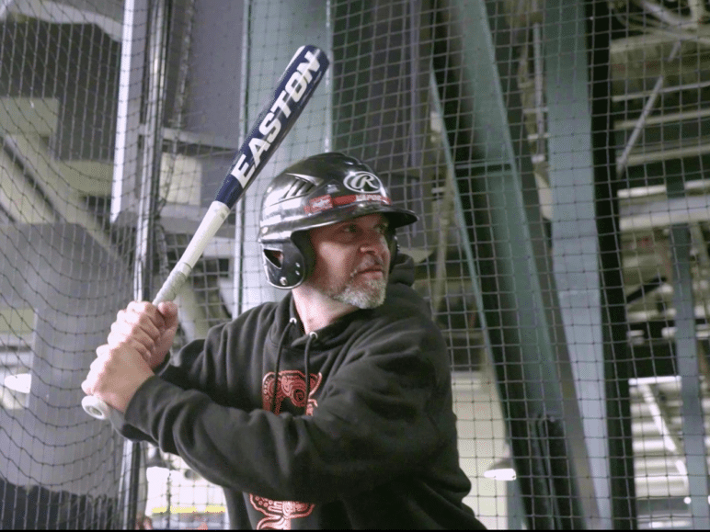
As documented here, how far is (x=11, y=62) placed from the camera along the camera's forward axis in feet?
15.2

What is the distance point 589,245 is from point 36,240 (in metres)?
2.82

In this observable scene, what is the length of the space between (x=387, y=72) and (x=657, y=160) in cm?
337

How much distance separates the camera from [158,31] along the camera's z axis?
4.33 metres

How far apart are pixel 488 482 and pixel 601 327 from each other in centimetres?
1199

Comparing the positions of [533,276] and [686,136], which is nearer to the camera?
[533,276]

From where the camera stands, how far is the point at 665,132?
722cm

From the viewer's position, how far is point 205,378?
92.1 inches

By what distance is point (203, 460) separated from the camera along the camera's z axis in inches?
72.2

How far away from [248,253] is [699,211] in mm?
4547

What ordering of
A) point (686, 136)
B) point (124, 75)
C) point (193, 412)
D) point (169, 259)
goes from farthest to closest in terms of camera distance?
point (686, 136) > point (169, 259) > point (124, 75) > point (193, 412)

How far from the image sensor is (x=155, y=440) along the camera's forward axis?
6.60 ft

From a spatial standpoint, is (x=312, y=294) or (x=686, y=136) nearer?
(x=312, y=294)

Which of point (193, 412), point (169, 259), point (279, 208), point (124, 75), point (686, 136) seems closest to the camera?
point (193, 412)

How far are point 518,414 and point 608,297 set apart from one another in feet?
4.68

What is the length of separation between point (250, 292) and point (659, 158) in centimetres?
437

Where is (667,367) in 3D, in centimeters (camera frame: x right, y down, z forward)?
(349, 113, 1025)

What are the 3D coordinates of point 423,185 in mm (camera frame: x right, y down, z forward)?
(362, -427, 4899)

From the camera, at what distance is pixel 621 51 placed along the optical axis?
6.71 metres

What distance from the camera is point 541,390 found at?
14.5ft

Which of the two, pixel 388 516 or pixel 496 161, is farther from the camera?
pixel 496 161

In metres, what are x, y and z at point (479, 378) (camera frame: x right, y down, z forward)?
(1.74, 1.57, 12.93)

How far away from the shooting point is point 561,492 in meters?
4.40
